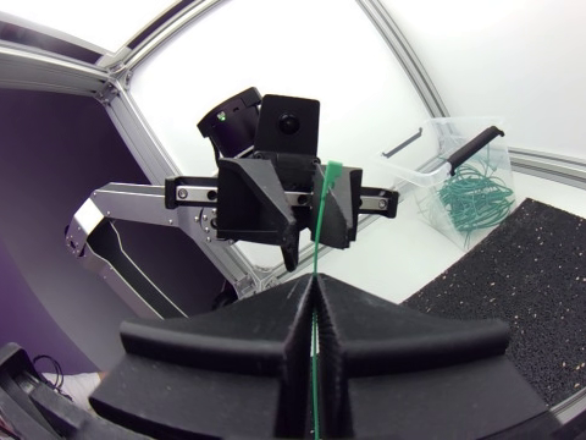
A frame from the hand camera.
The distance between the camera and pixel column 310, row 32 comes out to 61.6 centimetres.
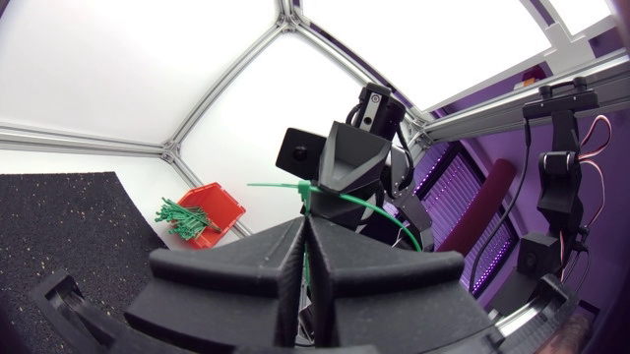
The distance between the camera and pixel column 326, row 147 comes out to 15.5 centimetres.
